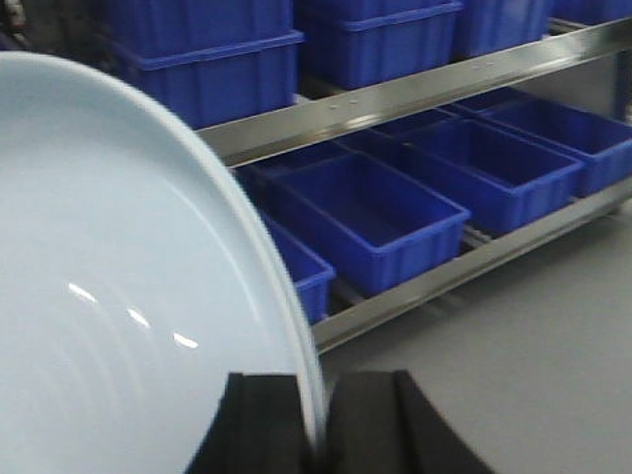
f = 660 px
Tell me the distance from the viewpoint to point (411, 3). Report lengths in m. A rough figure will do. Answer: about 1.4 m
If you stretched a string from point (411, 3) straight to the pale bluish-white plate @ (63, 316), how long would it be in m? A rough figure will do. Answer: about 1.3 m
What is the distance between the camera and point (335, 52) in m? A rough figure will do. Answer: about 1.5 m
what depth is point (374, 103) at
Report lengths in m. A rough figure will do. Answer: about 1.4 m
Point (116, 7) — depth in m? A rough figure will do. Answer: about 1.2 m
